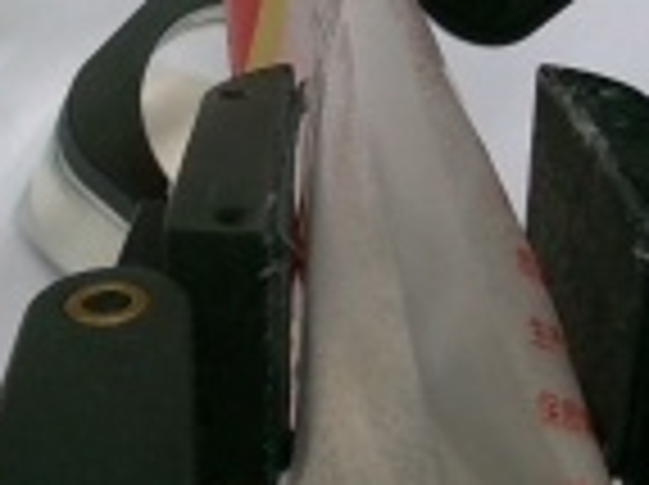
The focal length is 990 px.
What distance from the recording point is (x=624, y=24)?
38.8 centimetres

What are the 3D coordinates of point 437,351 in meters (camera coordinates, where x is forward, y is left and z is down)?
(0.081, -0.009, 0.009)

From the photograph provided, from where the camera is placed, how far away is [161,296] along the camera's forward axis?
0.077 m

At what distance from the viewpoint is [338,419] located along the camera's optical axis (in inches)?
3.14

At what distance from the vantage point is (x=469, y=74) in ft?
1.161

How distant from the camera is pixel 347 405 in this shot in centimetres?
8.0

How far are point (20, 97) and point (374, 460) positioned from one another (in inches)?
9.27

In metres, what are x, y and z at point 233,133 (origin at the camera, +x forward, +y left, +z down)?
(0.094, 0.009, -0.011)

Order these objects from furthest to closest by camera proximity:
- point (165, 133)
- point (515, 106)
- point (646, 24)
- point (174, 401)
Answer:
1. point (646, 24)
2. point (515, 106)
3. point (165, 133)
4. point (174, 401)

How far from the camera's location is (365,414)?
0.079 m

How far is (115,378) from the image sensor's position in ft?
0.225

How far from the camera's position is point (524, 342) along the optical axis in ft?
0.269

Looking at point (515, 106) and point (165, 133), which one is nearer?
point (165, 133)

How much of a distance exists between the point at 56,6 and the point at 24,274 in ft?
0.276

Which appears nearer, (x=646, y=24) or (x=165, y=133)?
(x=165, y=133)

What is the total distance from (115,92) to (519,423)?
15.1cm

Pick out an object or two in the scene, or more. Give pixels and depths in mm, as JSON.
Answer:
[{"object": "pouch", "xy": [392, 274], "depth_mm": 85}, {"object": "jar", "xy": [152, 101], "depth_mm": 213}]
